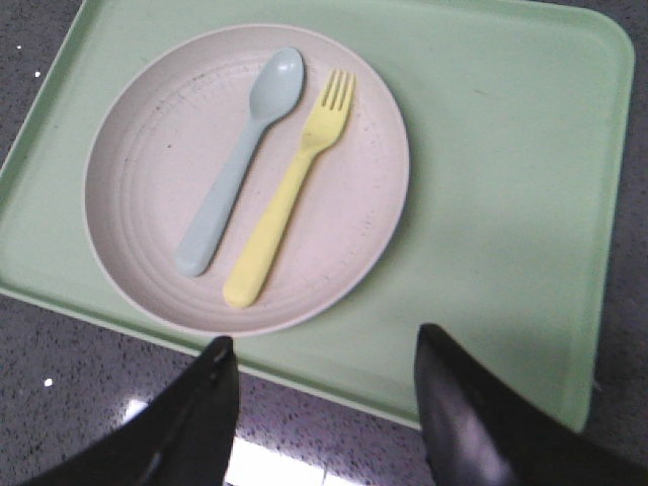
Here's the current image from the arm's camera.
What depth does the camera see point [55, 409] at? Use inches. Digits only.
11.6

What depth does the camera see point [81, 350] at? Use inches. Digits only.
11.9

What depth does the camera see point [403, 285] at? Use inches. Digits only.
11.1

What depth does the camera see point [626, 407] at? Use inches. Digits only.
9.7

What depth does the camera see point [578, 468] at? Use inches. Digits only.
2.6

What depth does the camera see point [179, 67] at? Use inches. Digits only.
13.4

